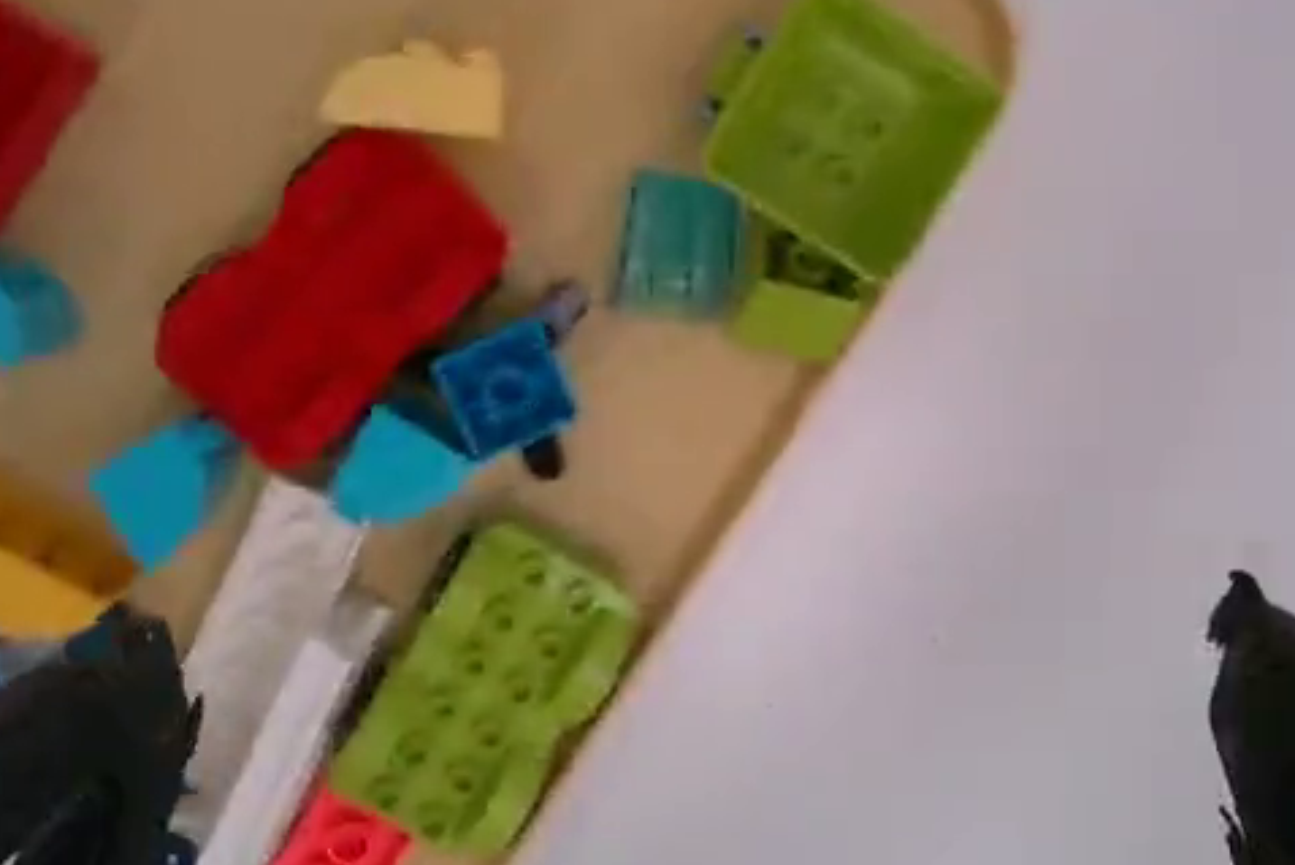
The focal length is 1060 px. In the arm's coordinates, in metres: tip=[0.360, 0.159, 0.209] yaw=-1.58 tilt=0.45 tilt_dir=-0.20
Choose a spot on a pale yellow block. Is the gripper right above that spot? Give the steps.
Pale yellow block: at (418, 90)
Where the gripper would land: (632, 388)
Offset right in the image ≈ -0.059 m
Offset up in the image ≈ 0.085 m
Image right, in the arm's axes = (cos(yaw), sin(yaw)) = (cos(-1.58), sin(-1.58)) = (-0.009, -1.000)
Image up, in the arm's axes = (-sin(yaw), cos(yaw)) = (1.000, -0.009)
Move = offset right × image right + offset up × image up = -0.059 × (-0.009, -1.000) + 0.085 × (1.000, -0.009) = (0.086, 0.058) m
Target = tip + move = (0.360, 0.159) + (0.086, 0.058) = (0.446, 0.217) m
Length of the move = √(0.086² + 0.058²) = 0.104 m
Lined up (within 0.02 m)? 0.104 ≥ 0.02, so no
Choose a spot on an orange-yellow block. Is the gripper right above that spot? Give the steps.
Orange-yellow block: at (4, 551)
Where the gripper would land: (632, 388)
Offset right in the image ≈ -0.172 m
Offset up in the image ≈ -0.039 m
Image right, in the arm's axes = (cos(yaw), sin(yaw)) = (cos(-1.58), sin(-1.58)) = (-0.009, -1.000)
Image up, in the arm's axes = (-sin(yaw), cos(yaw)) = (1.000, -0.009)
Move = offset right × image right + offset up × image up = -0.172 × (-0.009, -1.000) + (-0.039) × (1.000, -0.009) = (-0.037, 0.172) m
Target = tip + move = (0.360, 0.159) + (-0.037, 0.172) = (0.323, 0.331) m
Length of the move = √((-0.037)² + 0.172²) = 0.176 m
Lined up (within 0.02 m)? 0.176 ≥ 0.02, so no
